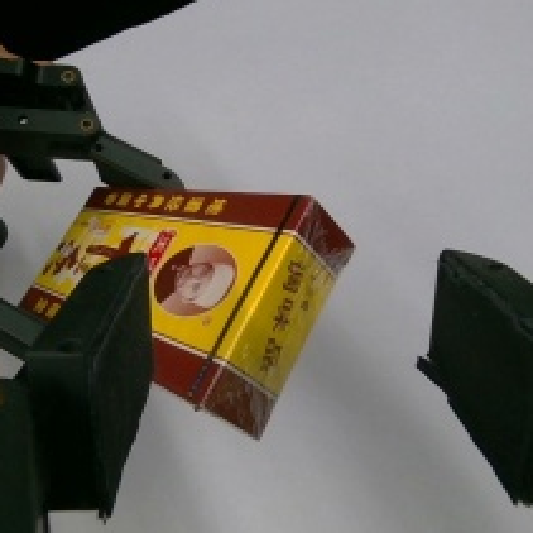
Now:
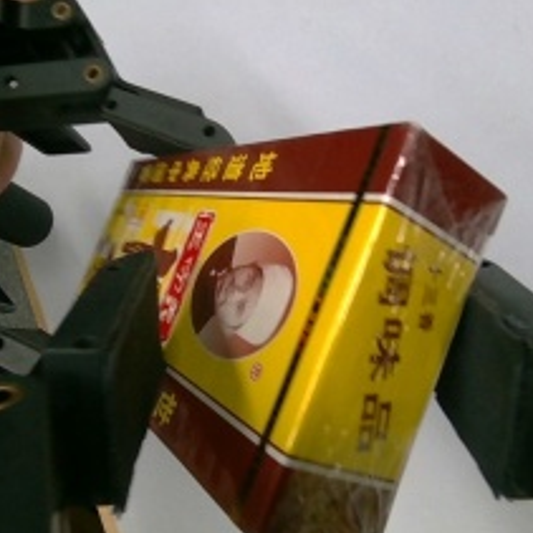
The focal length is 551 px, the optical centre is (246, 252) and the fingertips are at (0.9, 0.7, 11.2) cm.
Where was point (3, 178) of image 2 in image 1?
out of view
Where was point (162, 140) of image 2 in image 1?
[132, 177]
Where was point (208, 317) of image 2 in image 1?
[169, 293]
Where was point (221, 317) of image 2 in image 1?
[180, 293]
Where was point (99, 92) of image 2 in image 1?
[89, 137]
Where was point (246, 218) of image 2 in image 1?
[201, 236]
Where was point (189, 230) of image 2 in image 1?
[154, 240]
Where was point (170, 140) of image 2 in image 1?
[138, 178]
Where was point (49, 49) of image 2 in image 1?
[49, 101]
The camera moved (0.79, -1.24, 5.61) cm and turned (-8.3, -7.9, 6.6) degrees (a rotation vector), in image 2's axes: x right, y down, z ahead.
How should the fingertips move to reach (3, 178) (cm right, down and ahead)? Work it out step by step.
In image 1: out of view, so can't triangulate
Estimated depth ≈ 19.4 cm
Right of the camera = (x - centre x) × depth / focal length = (3 - 246) × 19.4 / 551 = -8.6 cm
Down from the camera = (y - centre y) × depth / focal length = (178 - 252) × 19.4 / 551 = -2.6 cm
From the fingertips = (right, down, depth) - fingertips = (-8.6, -2.6, 19.4) - (0.9, 0.7, 11.2) = (-9.5, -3.3, 8.2) cm
If I closed now, would that point be between the fingertips? no
